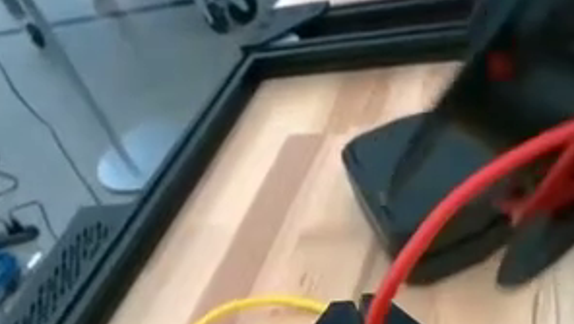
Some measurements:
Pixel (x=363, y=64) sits 18 inches from the camera.
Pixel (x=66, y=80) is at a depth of 105 inches.
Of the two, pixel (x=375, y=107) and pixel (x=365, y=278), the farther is pixel (x=375, y=107).
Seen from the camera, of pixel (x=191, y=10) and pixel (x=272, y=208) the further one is pixel (x=191, y=10).
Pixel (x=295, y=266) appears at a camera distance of 13 inches.
